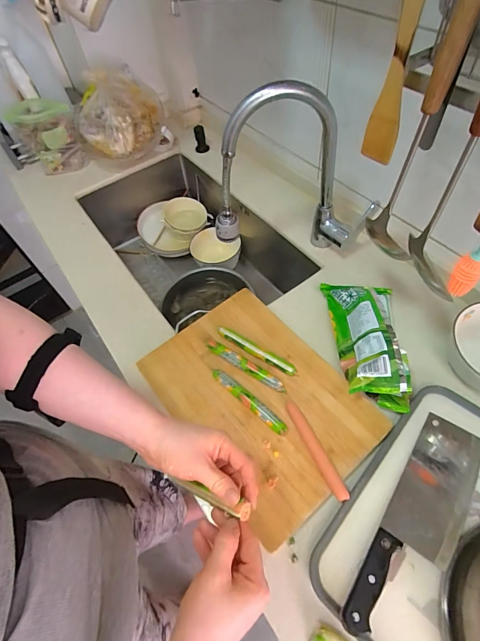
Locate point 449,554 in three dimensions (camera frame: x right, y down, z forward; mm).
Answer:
(251, 279, 423)

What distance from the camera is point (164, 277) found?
1.04m

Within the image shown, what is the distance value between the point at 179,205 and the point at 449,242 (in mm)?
774

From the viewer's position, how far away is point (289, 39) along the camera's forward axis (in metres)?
0.69

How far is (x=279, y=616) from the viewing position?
0.43 metres

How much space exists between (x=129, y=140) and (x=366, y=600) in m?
1.00

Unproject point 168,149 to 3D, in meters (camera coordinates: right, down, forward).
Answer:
(-0.211, -0.510, 1.026)

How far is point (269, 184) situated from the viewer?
0.88 m

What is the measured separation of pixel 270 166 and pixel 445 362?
0.62m

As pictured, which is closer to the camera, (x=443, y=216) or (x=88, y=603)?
(x=88, y=603)

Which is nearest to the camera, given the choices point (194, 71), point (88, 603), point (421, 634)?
point (88, 603)

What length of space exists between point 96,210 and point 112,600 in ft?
3.43

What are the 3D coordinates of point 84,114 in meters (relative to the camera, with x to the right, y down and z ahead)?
(-0.393, -0.523, 0.877)

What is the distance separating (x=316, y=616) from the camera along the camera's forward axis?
0.43 m

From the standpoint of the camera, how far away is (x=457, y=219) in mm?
598

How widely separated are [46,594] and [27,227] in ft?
4.53

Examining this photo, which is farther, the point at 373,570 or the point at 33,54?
the point at 33,54

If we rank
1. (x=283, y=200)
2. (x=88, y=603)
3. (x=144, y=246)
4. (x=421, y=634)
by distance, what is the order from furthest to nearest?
(x=144, y=246), (x=283, y=200), (x=421, y=634), (x=88, y=603)

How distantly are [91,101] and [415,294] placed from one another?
2.802 feet

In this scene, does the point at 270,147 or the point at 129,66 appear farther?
the point at 129,66

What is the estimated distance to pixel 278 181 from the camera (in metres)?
0.88

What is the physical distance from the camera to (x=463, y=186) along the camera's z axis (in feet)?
1.83

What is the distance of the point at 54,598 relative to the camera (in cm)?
28.6
